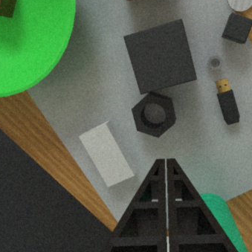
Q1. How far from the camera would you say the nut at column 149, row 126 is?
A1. Roughly 10.6 inches from the viewpoint.

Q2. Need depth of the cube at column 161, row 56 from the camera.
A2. The camera is 8.5 inches from the cube at column 161, row 56.

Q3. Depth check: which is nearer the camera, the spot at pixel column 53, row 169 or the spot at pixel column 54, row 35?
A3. The spot at pixel column 54, row 35, it seems.

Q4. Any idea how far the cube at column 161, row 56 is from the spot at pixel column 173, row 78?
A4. roughly 0.8 inches

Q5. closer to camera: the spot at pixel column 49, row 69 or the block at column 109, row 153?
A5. I'd say the spot at pixel column 49, row 69.

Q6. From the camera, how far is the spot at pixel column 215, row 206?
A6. Its depth is about 10.1 inches.

